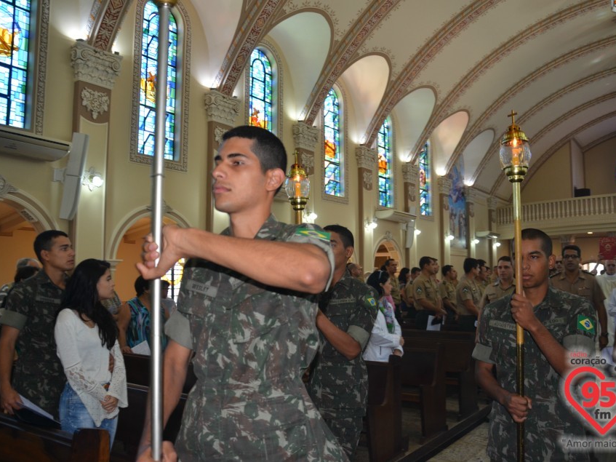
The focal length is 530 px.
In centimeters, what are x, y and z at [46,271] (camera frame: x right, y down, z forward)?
(-150, 23, 306)

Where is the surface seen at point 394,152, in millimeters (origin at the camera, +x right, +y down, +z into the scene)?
(2395, -2172, 14464)

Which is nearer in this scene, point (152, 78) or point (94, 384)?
point (94, 384)

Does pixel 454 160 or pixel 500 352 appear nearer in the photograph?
pixel 500 352

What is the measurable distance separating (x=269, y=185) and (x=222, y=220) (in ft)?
27.3

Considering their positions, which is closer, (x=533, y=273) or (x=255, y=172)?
(x=255, y=172)

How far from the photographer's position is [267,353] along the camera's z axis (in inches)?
51.1

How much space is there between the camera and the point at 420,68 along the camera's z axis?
12.7 m

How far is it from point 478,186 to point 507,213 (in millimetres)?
2118

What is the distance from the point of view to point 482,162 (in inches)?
698

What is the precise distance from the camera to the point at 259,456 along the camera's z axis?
125cm

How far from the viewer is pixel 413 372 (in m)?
5.08

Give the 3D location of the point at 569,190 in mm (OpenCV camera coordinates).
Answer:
(9863, -1539, 19583)

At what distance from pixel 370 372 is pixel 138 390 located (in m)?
1.82

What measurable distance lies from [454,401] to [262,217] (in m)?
5.69

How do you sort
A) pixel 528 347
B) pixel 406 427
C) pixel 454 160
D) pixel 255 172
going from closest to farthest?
pixel 255 172 → pixel 528 347 → pixel 406 427 → pixel 454 160

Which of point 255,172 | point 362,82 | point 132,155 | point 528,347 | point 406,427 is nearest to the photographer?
point 255,172

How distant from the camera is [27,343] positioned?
9.46 ft

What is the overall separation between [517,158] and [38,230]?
6.89 meters

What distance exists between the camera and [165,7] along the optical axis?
1208 mm

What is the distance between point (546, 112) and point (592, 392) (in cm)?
1781

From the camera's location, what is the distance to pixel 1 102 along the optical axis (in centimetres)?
714

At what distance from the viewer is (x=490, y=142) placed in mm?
17480
